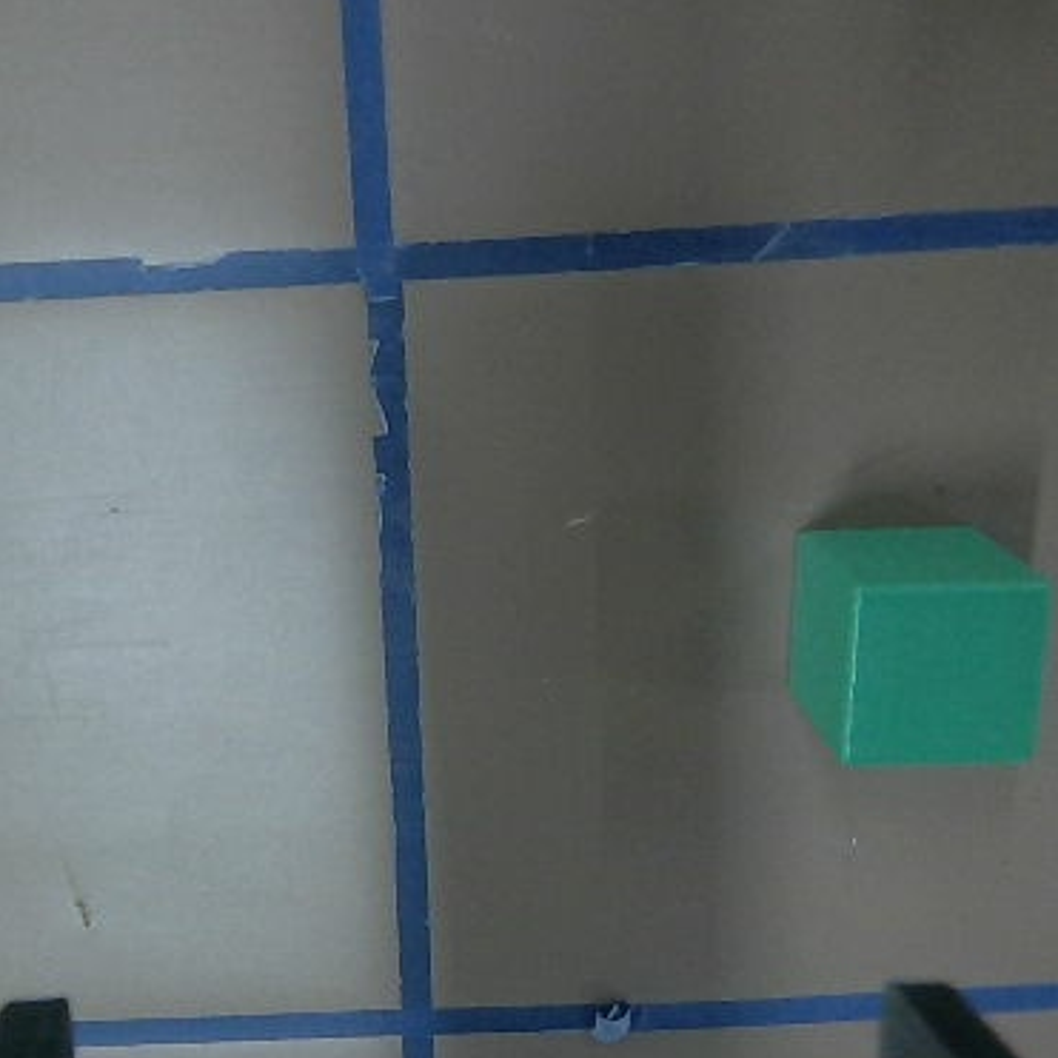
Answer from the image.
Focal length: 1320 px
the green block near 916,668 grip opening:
6.3 centimeters
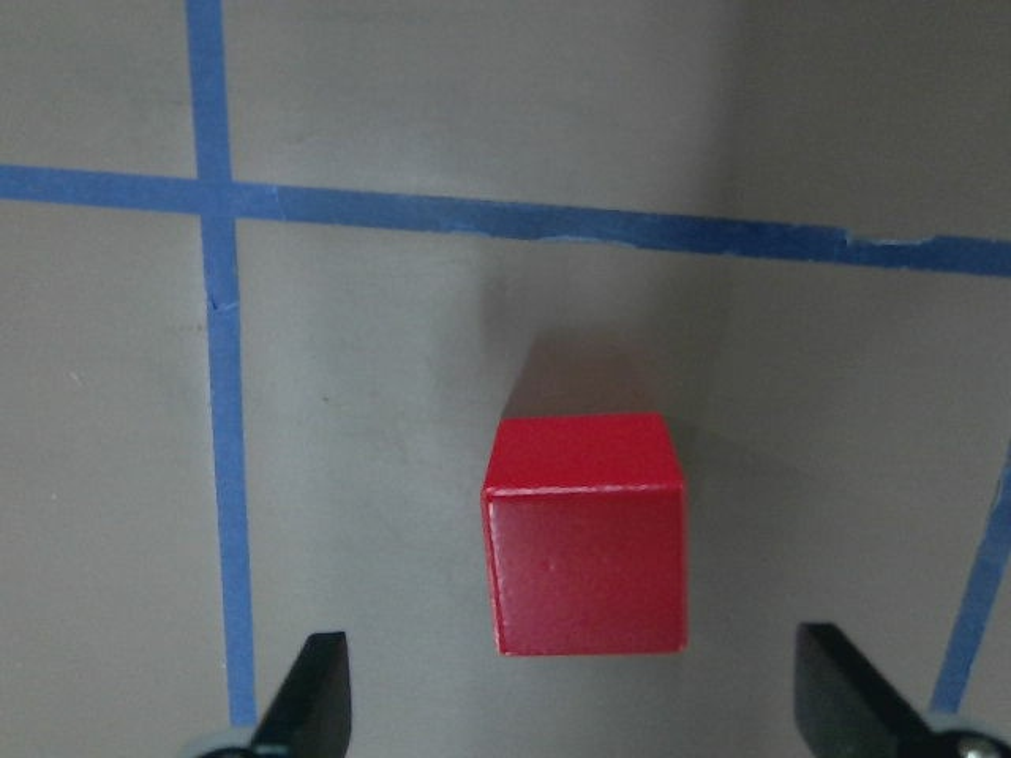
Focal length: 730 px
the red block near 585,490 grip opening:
4.8 centimeters
